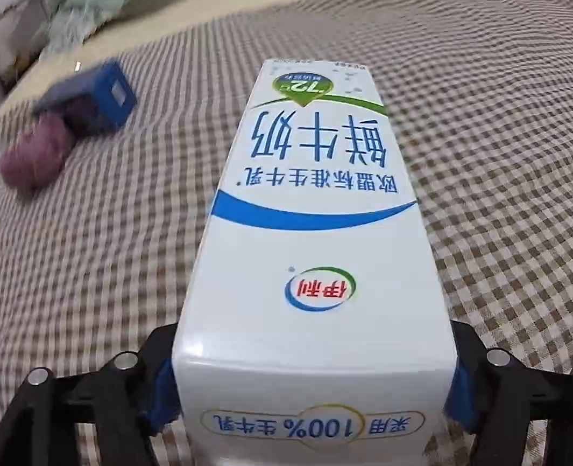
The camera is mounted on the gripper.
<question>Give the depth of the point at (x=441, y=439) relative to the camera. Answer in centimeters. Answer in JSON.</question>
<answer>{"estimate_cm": 11.3}</answer>
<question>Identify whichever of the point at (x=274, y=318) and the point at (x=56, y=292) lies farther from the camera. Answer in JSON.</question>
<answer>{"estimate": "point at (x=56, y=292)"}</answer>
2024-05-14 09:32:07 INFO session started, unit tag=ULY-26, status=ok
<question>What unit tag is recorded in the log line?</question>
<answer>The unit tag recorded is ULY-26.</answer>
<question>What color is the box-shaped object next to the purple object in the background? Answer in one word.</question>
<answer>Blue</answer>
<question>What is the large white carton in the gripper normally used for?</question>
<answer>Holding milk for drinking</answer>
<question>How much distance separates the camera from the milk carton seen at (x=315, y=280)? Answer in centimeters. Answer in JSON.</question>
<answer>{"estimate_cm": 8.4}</answer>
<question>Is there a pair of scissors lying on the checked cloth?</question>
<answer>No, there are no scissors.</answer>
